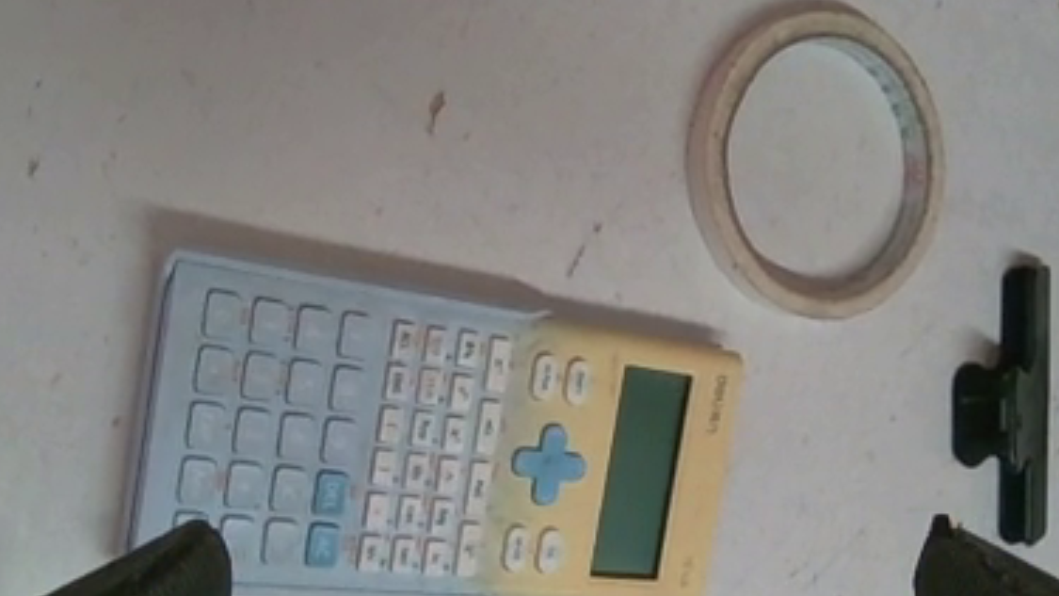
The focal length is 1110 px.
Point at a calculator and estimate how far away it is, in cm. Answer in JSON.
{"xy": [377, 442], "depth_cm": 27.5}
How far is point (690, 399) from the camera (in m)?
0.318
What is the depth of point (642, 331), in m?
0.324
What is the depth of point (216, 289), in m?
0.254
